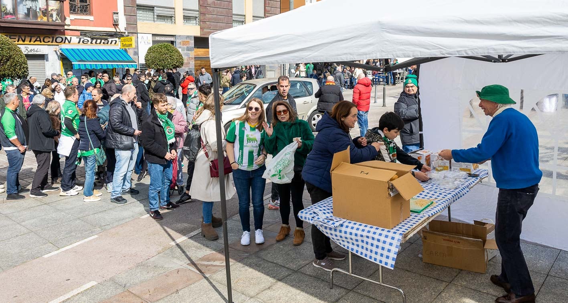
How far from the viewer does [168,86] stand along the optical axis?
11781 millimetres

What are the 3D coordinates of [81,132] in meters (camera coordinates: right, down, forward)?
(-3.11, -0.30, 7.01)

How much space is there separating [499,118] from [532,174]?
0.49m

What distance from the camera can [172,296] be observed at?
162 inches

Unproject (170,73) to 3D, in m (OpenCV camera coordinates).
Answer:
(-5.05, -3.49, 20.39)

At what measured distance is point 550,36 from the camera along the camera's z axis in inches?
102

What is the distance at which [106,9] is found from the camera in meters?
25.3

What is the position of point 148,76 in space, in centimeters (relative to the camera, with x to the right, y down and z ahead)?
(-564, -309, 1895)

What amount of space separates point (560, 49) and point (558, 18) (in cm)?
17

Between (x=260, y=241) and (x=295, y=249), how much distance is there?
1.42 feet

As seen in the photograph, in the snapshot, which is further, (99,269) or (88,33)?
(88,33)

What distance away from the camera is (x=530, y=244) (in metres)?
4.86

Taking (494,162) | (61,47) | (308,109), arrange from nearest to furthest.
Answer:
(494,162)
(308,109)
(61,47)

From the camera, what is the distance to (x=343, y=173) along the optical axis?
138 inches

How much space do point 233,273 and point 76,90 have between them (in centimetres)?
457

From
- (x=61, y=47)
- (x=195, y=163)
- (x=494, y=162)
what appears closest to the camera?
(x=494, y=162)

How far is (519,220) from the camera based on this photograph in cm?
355

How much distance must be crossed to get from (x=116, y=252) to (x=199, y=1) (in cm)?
2684

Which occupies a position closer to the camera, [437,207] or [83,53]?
[437,207]

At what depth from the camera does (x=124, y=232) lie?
19.1 ft

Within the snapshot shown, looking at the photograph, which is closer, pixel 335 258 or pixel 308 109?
pixel 335 258

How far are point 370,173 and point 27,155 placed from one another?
33.4 feet

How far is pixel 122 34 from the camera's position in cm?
2598
